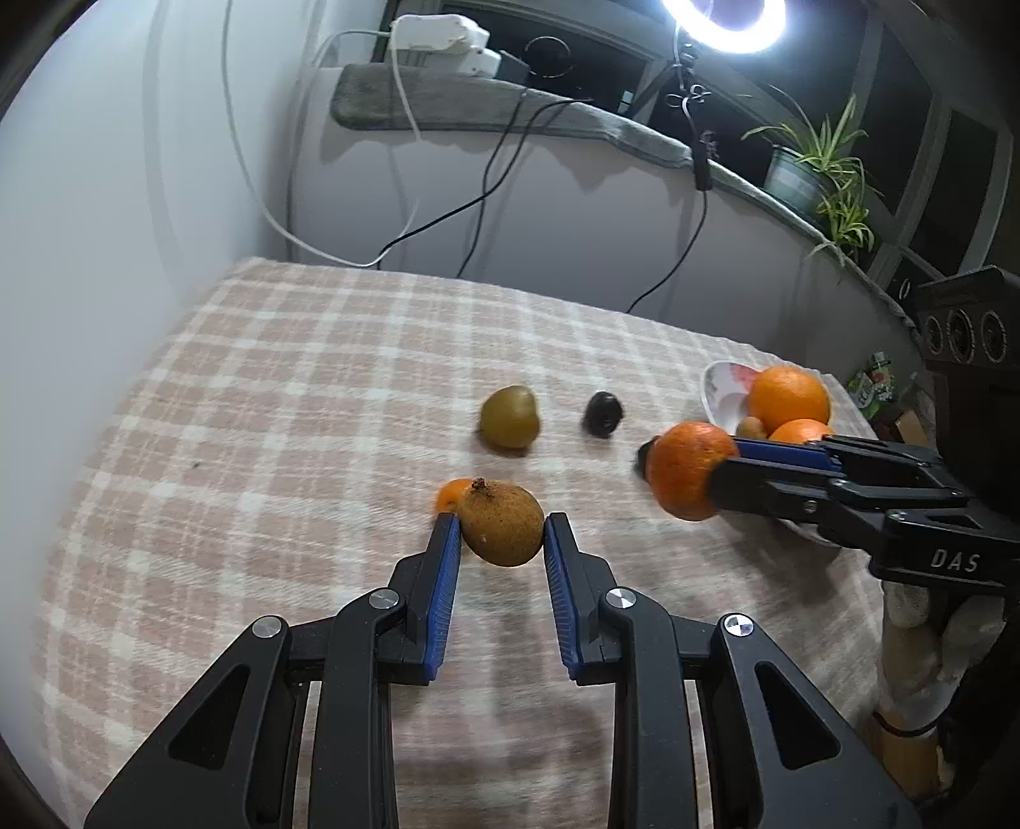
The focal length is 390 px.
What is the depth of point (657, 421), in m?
0.260
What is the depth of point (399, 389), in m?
0.218
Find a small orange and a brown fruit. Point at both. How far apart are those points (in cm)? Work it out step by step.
Small orange: pixel (685, 456), depth ≈ 13.2 cm
Brown fruit: pixel (501, 516), depth ≈ 11.6 cm
Difference in the image plane ≈ 6.9 cm
Depth difference = 13.2 - 11.6 = 1.6 cm
Distance = √(difference in the image plane² + depth difference²) = √(6.9² + 1.6²) = 7.1 cm
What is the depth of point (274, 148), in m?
0.288
